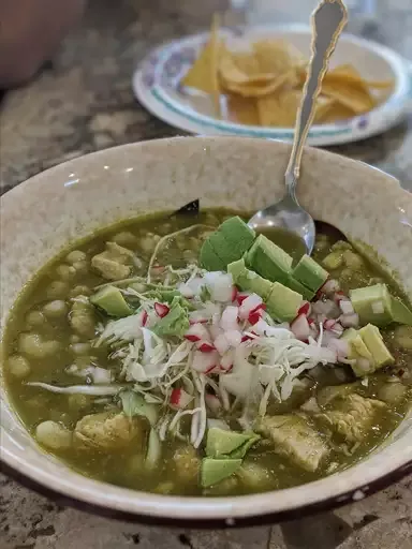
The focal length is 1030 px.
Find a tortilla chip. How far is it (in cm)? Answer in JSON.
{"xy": [207, 67], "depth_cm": 79.7}
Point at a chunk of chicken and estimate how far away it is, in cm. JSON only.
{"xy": [295, 440], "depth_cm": 48.0}
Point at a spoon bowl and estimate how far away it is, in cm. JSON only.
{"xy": [287, 221], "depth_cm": 60.7}
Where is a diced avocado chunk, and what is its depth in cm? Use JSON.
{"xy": [226, 245], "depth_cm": 56.4}
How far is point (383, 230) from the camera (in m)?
0.58
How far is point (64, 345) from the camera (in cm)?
53.6
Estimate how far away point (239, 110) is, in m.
0.78
